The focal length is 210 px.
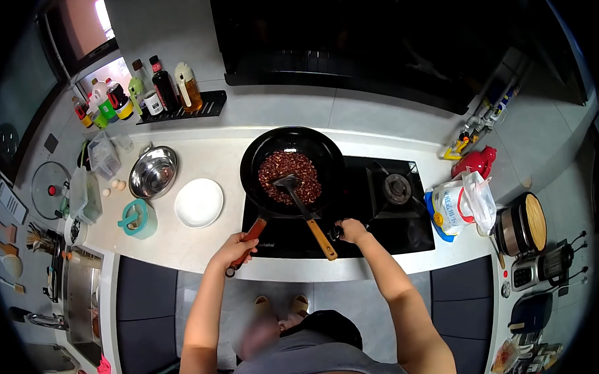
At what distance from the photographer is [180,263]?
608mm

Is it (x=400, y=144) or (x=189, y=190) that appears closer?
(x=189, y=190)

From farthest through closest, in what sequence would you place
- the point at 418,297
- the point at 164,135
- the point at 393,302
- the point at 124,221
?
the point at 164,135, the point at 124,221, the point at 393,302, the point at 418,297

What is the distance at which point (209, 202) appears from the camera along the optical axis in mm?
671

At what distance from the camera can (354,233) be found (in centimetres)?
55.1

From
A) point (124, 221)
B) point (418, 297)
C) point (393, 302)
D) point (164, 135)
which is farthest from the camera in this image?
point (164, 135)

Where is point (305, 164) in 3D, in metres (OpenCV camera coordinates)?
(0.020, -0.079, 0.724)

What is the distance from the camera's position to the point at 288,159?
0.720 metres

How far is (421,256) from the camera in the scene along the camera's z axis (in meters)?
0.699

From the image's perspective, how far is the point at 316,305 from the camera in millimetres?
1299

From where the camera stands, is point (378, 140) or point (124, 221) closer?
point (124, 221)

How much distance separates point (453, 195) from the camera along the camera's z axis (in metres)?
0.616

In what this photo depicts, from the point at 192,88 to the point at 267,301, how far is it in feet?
4.224

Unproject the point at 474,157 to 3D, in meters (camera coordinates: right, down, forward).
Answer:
(0.881, -0.146, 0.738)

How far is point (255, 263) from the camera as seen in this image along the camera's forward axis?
63.8 centimetres

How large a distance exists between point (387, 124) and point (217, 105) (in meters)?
0.710

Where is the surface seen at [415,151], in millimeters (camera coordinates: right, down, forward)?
(586, -180, 902)

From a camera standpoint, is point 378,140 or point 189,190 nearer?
point 189,190

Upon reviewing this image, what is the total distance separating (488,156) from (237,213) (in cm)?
117.2

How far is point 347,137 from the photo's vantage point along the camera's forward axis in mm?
893

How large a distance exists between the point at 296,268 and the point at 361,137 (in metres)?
0.640

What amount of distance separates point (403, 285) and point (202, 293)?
0.432 m

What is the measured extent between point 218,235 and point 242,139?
17.59 inches
